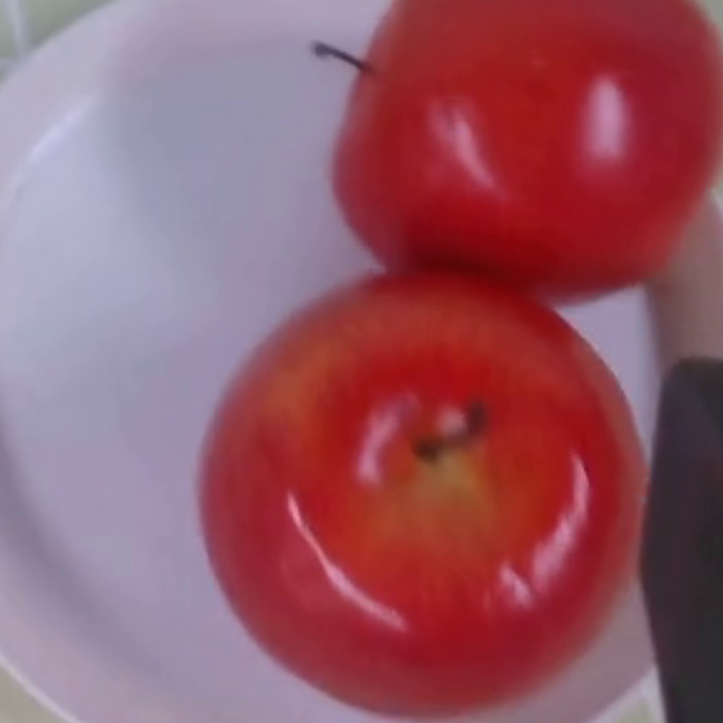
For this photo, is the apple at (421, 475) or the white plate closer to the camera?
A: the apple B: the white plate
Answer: A
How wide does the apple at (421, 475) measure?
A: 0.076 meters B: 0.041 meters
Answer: A
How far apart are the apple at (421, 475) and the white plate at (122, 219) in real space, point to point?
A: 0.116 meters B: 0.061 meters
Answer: A
